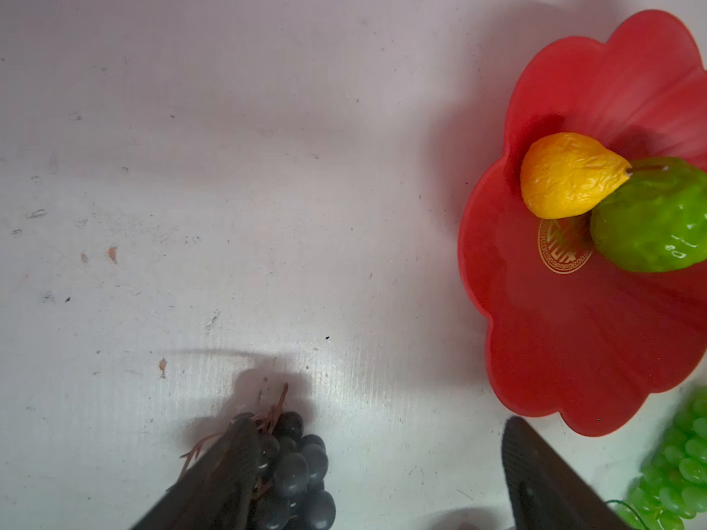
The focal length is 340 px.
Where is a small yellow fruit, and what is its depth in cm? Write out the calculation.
Position in the image: (571, 171)
Edges: (540, 138), (595, 205)
Span in pixels = √((595 - 540)² + (205 - 138)²) = 87 px
Physical span ≈ 5.1 cm
Distance = focal length × physical span / span in pixels = 340 × 5.1 / 87 = 19.9 cm
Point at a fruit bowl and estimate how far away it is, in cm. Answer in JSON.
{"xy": [597, 335], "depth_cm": 27.4}
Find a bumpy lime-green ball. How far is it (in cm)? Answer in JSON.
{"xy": [661, 223], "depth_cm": 21.6}
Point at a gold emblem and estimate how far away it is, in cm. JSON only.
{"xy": [564, 239], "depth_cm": 26.4}
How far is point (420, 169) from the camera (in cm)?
21.9
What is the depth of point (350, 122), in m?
0.201
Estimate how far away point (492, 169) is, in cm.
17.7
